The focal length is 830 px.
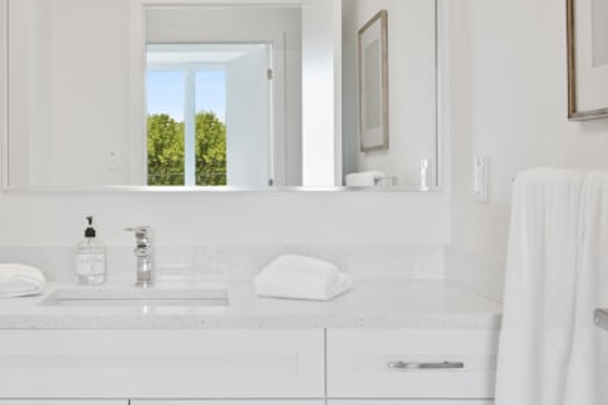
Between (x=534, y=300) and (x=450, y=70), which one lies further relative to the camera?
(x=450, y=70)

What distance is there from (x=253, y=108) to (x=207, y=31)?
0.85 feet

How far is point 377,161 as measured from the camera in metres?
2.42

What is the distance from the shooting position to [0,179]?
231cm

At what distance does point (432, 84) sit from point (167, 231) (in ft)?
2.86

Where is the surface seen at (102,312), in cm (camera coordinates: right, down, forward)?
(-45, 24, 179)

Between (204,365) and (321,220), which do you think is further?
(321,220)

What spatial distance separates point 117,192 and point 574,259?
134 centimetres

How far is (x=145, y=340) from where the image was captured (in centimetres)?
178

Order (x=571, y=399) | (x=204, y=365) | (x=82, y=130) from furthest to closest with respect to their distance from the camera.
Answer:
(x=82, y=130) → (x=204, y=365) → (x=571, y=399)

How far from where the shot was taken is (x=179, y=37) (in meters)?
2.35

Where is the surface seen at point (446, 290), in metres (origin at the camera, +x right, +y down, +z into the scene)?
(0.37, 0.23, 2.28)

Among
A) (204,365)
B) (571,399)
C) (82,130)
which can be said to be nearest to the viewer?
(571,399)

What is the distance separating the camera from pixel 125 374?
177cm

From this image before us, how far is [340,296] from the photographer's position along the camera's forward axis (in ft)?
6.89

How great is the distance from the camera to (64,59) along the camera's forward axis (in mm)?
2320

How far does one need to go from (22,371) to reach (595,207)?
119cm

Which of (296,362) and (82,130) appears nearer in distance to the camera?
(296,362)

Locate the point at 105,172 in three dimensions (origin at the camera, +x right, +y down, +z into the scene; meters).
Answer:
(-0.58, -0.09, 2.34)

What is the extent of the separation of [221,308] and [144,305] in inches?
15.3

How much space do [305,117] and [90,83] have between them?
2.06 ft

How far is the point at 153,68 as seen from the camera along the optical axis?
234 centimetres

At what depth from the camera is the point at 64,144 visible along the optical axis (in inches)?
91.5
